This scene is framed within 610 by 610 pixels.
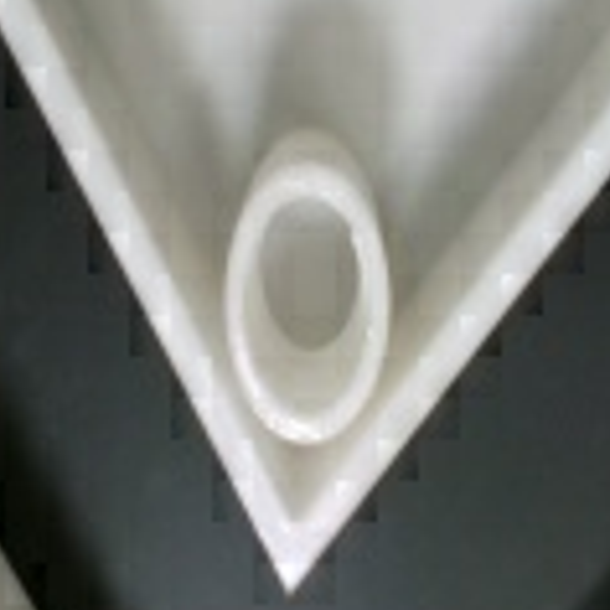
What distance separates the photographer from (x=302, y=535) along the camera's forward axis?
0.166 metres

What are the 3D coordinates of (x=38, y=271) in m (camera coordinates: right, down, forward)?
(-0.060, -0.004, 0.189)

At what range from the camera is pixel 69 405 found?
19.3cm

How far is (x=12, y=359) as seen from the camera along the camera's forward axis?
19.2 cm

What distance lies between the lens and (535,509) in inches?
7.77

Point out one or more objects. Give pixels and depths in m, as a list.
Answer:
- round corner socket (312, 297): 0.188 m

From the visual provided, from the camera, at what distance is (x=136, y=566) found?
0.654 feet

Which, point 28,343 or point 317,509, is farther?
point 28,343

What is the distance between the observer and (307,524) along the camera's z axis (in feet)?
0.545

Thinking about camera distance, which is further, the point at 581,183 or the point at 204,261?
the point at 204,261

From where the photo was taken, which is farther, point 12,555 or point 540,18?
point 12,555

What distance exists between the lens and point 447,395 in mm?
193

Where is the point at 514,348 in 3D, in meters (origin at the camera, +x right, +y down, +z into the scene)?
(0.050, 0.006, 0.191)

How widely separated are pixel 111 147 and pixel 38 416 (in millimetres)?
53

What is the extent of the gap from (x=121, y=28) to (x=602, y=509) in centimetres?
12.9

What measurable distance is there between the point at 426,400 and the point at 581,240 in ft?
0.167

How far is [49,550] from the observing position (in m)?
0.199
